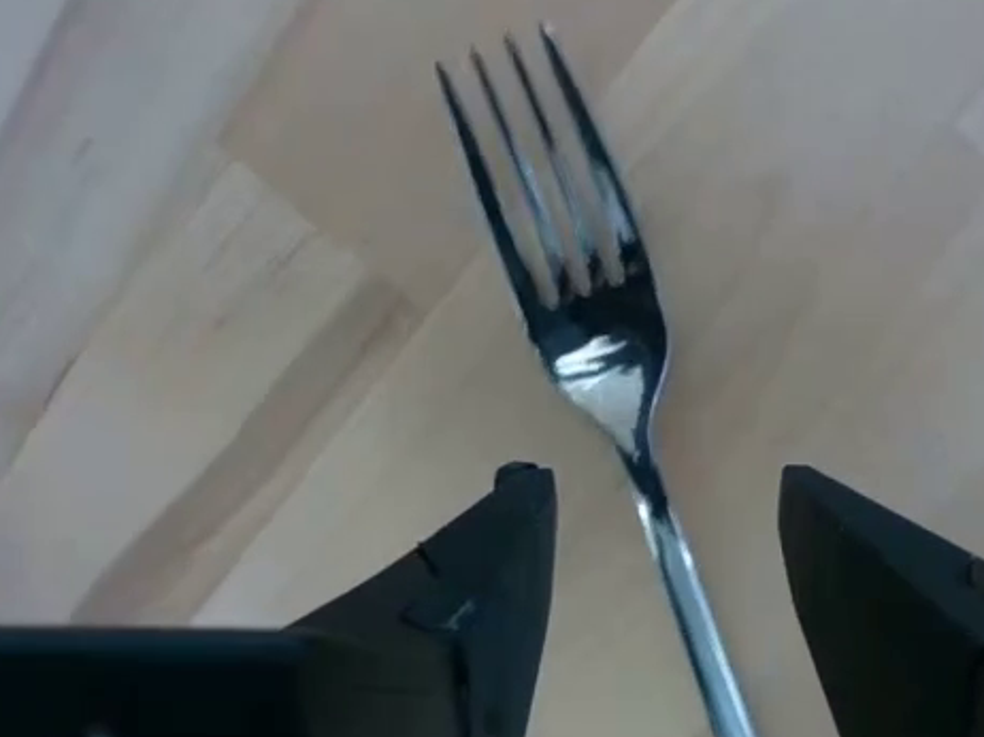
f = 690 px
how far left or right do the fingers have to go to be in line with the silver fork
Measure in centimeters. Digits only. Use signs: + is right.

-0.9

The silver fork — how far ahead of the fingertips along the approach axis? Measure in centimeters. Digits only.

1.4

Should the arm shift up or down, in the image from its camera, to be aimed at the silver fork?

up

